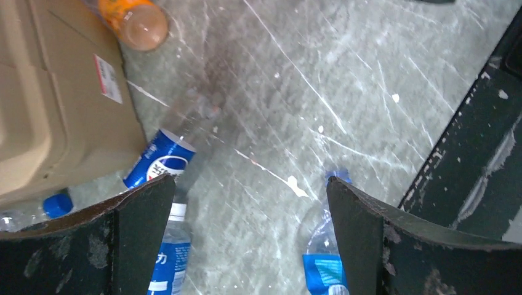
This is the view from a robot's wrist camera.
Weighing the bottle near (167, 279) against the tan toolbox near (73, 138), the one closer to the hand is the tan toolbox.
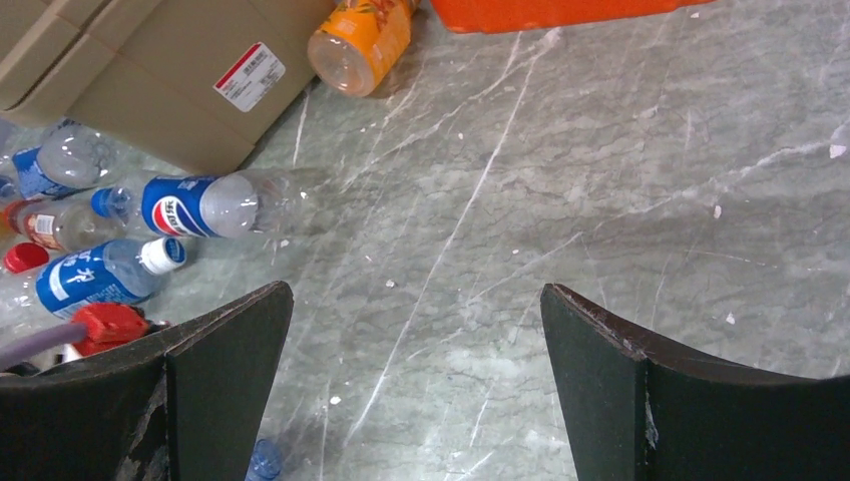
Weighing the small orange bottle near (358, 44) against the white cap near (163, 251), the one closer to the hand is the small orange bottle.
